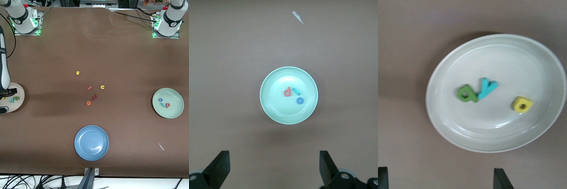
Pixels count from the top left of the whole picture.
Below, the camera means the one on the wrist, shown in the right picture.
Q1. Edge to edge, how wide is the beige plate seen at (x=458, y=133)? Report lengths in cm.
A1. 19.5

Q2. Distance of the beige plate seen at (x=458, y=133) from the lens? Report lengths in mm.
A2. 310

